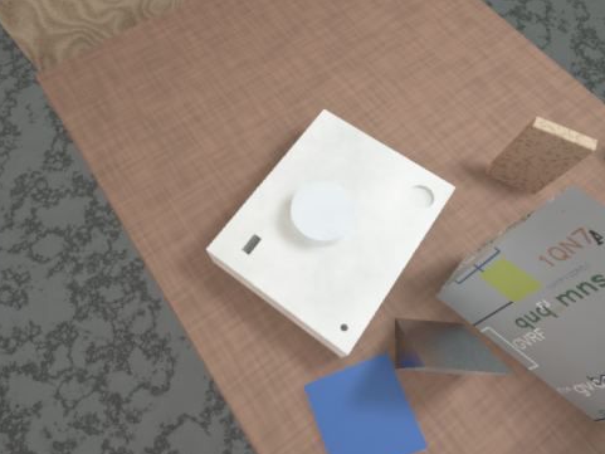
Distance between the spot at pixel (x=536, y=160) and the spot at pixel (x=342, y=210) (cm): 19
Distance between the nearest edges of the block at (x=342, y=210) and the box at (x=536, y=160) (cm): 6
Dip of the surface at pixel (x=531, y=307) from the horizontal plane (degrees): 71
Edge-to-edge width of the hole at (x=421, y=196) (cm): 2
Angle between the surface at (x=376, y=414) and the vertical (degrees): 90
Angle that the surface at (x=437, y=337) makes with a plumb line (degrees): 29
